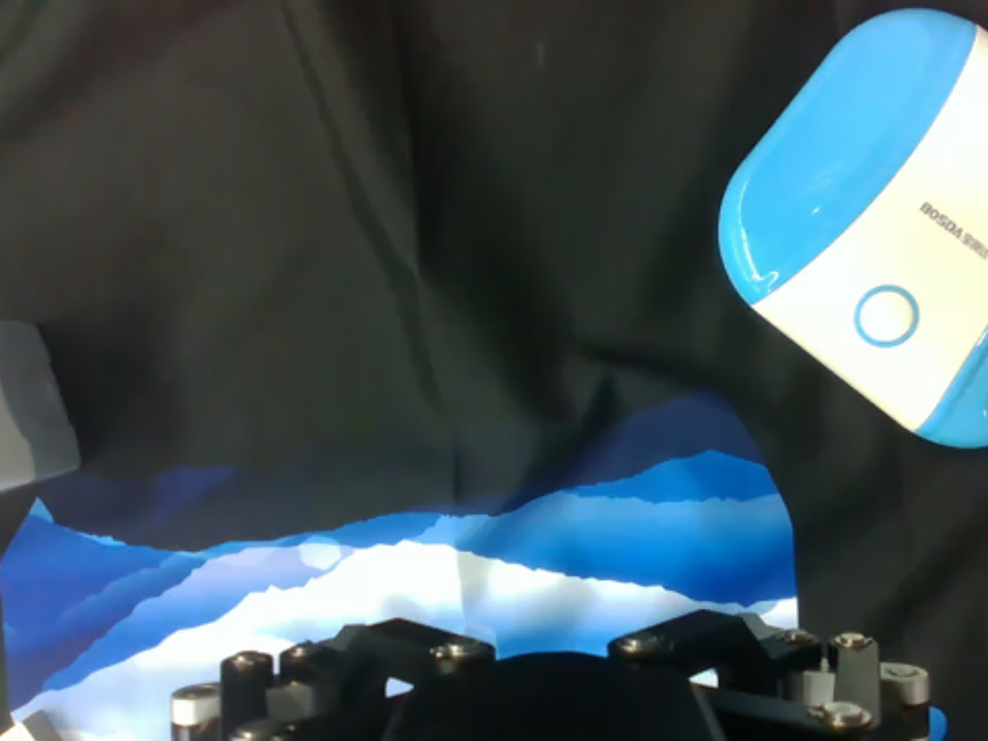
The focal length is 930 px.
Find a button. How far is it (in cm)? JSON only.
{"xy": [888, 309], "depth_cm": 39.4}
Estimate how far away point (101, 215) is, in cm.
41.6
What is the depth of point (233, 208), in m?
0.416
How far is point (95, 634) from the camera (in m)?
0.415
